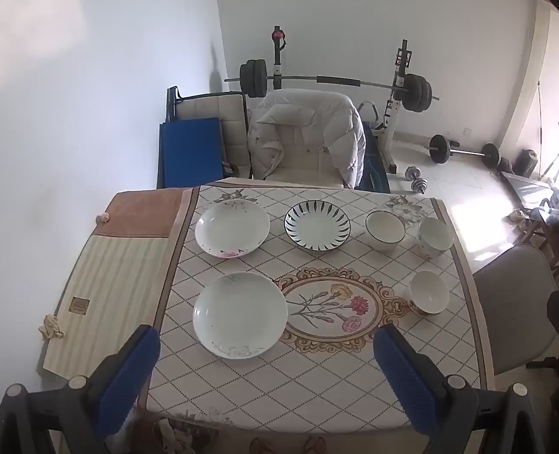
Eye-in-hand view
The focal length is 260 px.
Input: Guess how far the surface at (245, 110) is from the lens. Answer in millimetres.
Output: 1259 mm
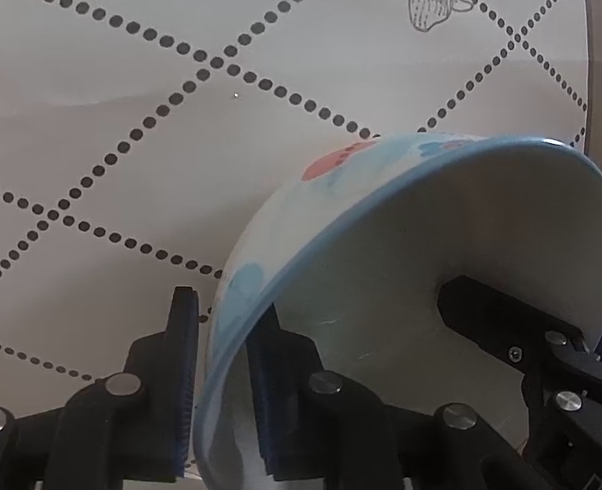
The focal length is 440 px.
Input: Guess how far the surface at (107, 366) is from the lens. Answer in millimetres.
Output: 138 mm
